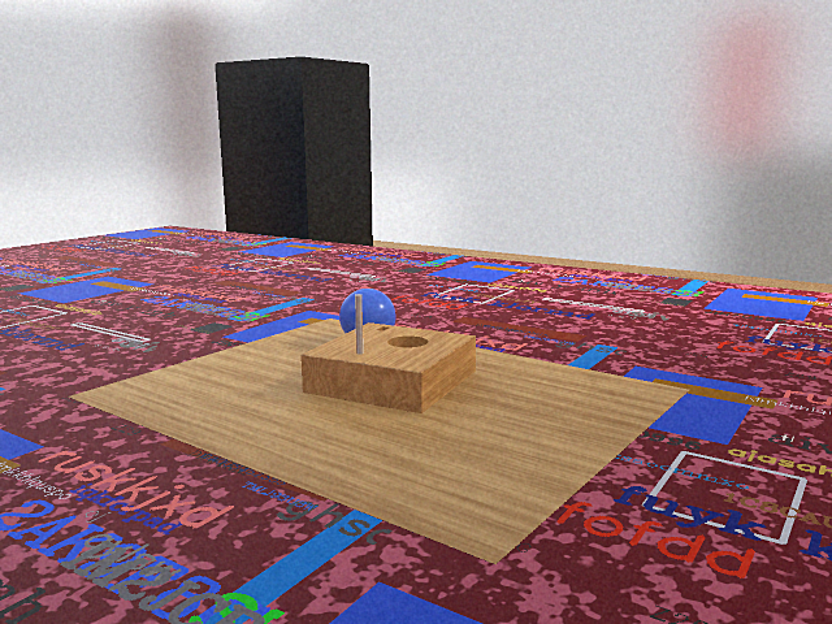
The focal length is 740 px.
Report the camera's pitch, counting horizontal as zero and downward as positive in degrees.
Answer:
14
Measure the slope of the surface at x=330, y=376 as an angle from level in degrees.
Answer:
90
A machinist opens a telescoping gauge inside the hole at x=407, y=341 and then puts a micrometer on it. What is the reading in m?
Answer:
0.025
